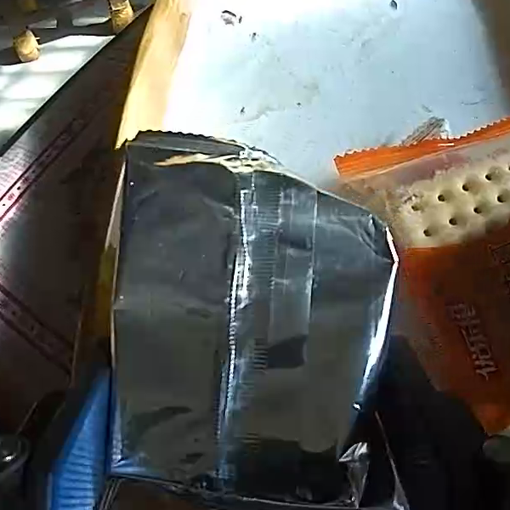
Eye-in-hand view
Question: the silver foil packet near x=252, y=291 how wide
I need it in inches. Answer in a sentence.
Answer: The width across the silver foil packet near x=252, y=291 works out to 2.2 inches.

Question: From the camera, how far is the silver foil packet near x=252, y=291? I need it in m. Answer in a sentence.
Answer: The silver foil packet near x=252, y=291 lies at roughly 0.105 meters from the camera.

